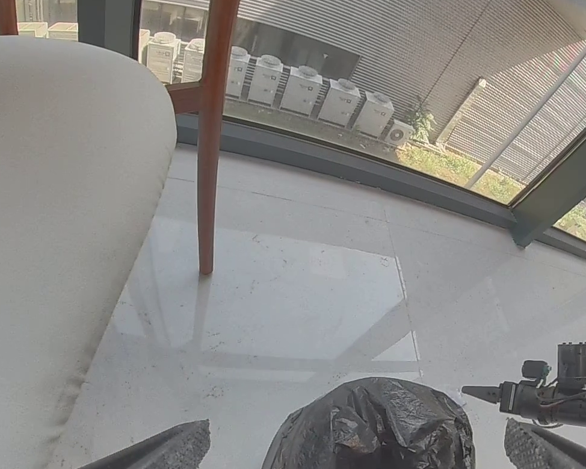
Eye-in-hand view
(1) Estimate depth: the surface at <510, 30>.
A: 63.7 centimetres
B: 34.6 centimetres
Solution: A: 63.7 centimetres
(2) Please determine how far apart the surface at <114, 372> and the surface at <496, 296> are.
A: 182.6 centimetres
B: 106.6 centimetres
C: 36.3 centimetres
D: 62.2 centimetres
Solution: B: 106.6 centimetres
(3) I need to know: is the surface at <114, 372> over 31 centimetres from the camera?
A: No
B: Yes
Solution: B: Yes
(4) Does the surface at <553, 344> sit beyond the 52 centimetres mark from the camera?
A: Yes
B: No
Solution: A: Yes
